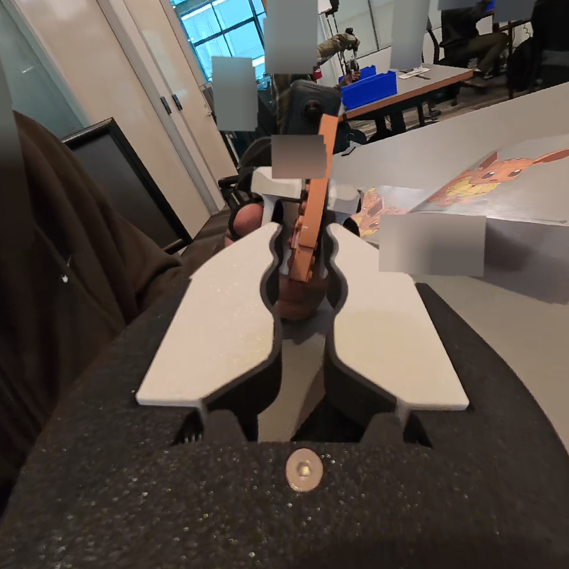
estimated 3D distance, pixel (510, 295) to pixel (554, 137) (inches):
5.6
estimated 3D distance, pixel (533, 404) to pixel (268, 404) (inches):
2.2
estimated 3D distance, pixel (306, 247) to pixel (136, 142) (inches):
114.3
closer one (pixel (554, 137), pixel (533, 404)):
pixel (533, 404)
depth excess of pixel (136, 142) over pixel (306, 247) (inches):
94.1
